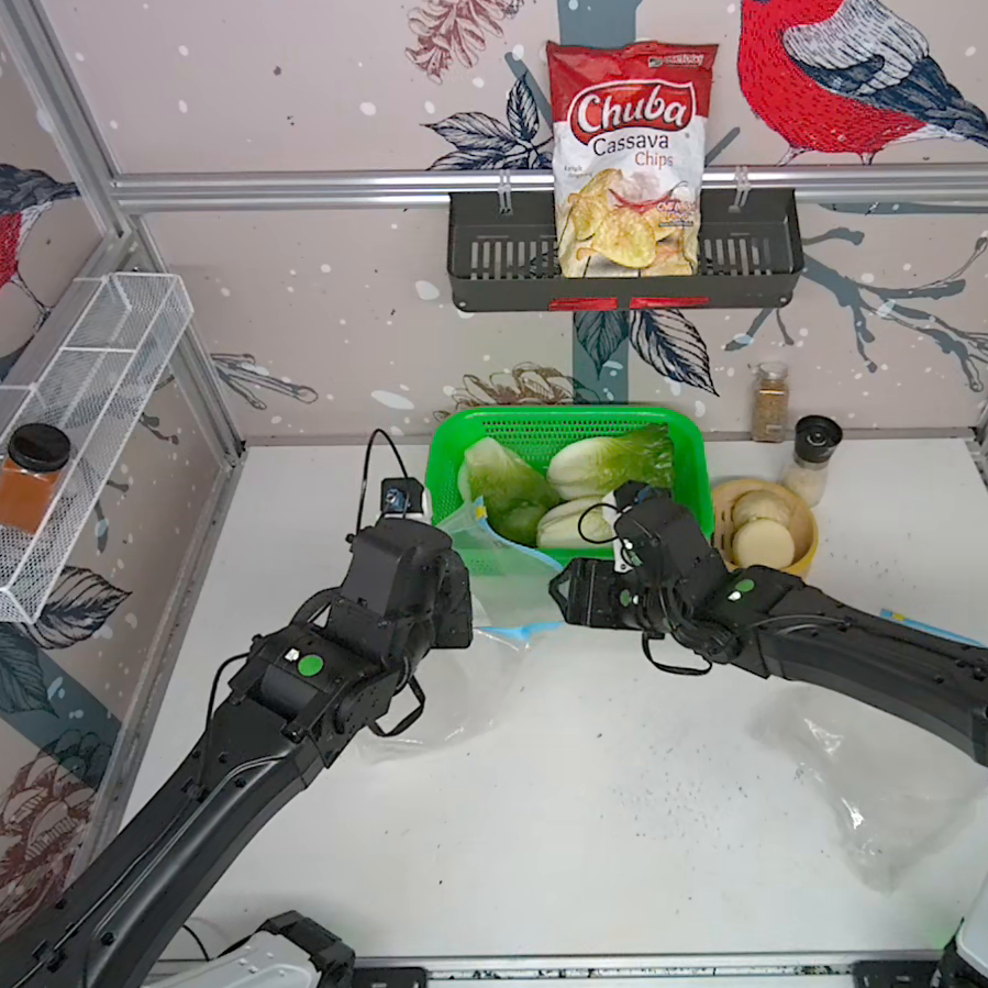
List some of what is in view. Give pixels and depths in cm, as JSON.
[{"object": "orange spice jar black lid", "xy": [37, 453], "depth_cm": 67.3}, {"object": "glass spice shaker", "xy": [770, 385], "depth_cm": 120.4}, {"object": "red cassava chips bag", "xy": [629, 115], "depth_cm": 86.4}, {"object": "black top pepper grinder", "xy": [817, 436], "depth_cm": 107.9}]
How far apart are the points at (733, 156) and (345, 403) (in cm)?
66.0
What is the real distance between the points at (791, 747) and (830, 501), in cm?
40.2
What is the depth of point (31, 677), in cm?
84.0
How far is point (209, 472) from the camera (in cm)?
125.8
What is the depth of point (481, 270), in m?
0.950
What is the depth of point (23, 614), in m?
0.657
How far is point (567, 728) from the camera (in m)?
0.935
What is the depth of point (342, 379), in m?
1.200
